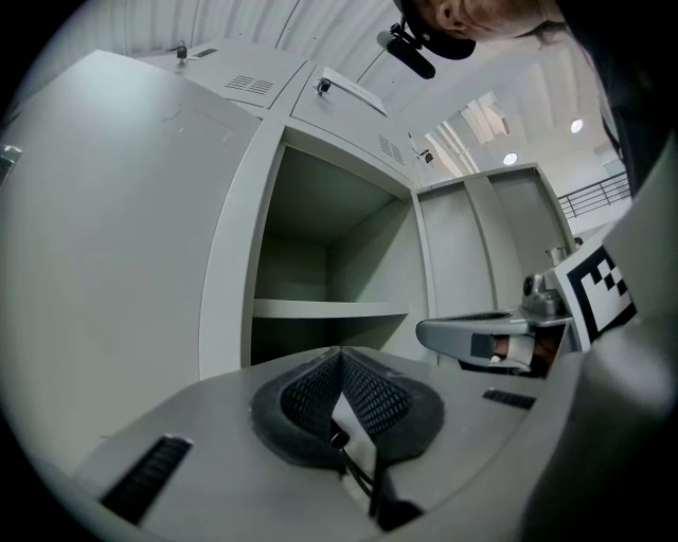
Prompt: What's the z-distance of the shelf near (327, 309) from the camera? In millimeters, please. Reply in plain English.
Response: From the viewpoint of this photo, the shelf near (327, 309) is 197 millimeters away.

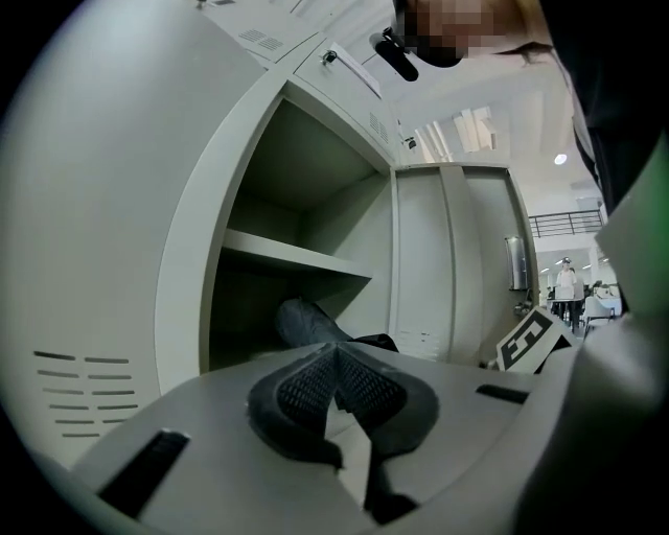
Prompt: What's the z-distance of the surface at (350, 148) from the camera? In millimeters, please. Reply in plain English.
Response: From the viewpoint of this photo, the surface at (350, 148) is 255 millimeters away.

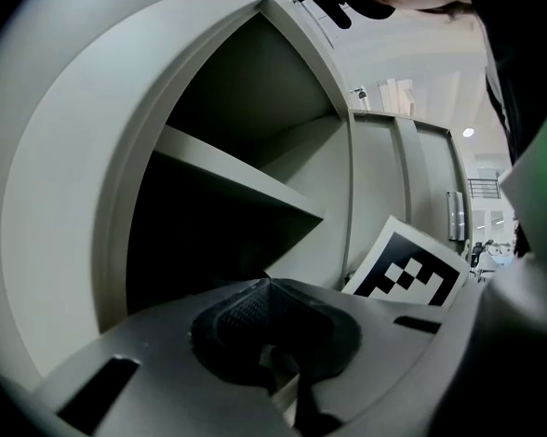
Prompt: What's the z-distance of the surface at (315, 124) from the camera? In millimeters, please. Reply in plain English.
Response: From the viewpoint of this photo, the surface at (315, 124) is 288 millimeters away.

